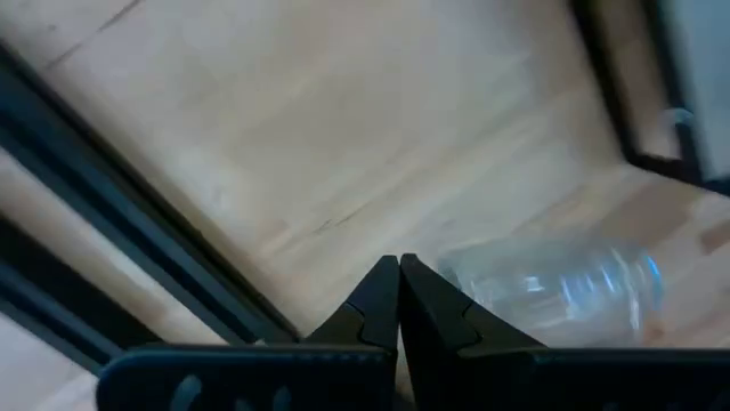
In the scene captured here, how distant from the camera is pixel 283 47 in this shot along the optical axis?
147 mm

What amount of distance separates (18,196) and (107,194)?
0.033 m

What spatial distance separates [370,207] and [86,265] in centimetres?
12.7

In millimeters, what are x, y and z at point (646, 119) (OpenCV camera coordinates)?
(144, -46, 188)

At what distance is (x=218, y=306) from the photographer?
171 millimetres

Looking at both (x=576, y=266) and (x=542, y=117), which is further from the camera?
(x=576, y=266)

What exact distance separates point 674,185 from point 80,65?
29.3 centimetres

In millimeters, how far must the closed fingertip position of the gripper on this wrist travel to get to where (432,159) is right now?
81

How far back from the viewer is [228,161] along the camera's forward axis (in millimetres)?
159

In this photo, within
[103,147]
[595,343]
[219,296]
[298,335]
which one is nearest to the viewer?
[103,147]

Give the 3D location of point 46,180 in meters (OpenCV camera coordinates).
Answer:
(-0.122, -0.010, 0.139)

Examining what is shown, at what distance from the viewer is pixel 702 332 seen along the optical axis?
25.8cm

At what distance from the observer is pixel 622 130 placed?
18.8cm

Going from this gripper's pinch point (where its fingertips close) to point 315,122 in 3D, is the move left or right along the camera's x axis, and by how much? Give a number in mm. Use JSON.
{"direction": "left", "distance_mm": 33}

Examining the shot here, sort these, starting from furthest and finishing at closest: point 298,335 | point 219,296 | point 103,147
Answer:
1. point 298,335
2. point 219,296
3. point 103,147

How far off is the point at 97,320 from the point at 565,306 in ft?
0.818

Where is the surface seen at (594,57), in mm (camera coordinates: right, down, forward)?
(107, -71, 172)

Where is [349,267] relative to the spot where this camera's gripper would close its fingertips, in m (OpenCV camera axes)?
(-0.019, 0.011, 0.079)

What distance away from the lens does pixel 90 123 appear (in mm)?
144

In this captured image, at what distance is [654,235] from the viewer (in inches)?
8.57

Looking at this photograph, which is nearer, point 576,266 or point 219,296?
point 219,296

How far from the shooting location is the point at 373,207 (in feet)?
0.588

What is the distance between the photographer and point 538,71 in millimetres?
169

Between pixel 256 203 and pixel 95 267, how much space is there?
74 millimetres

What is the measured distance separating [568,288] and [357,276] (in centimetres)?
13.0

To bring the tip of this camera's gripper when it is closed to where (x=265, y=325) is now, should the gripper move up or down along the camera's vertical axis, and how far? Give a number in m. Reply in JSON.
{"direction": "down", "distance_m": 0.038}
